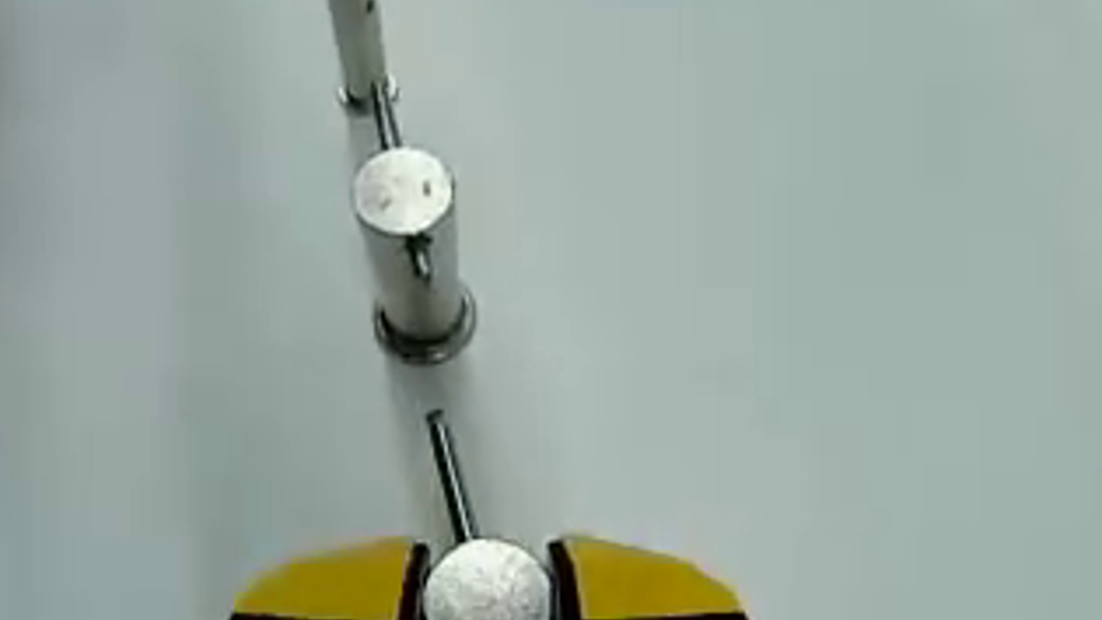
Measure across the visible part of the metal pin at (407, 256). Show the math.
Actual size ≈ 1.8 cm
Edge pixels: (371, 263), (457, 248)
Apparent size = sqrt((457 - 371)^2 + (263 - 248)^2) = 87 px
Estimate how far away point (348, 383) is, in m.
0.186
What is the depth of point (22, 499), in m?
0.168
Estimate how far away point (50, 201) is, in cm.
21.7
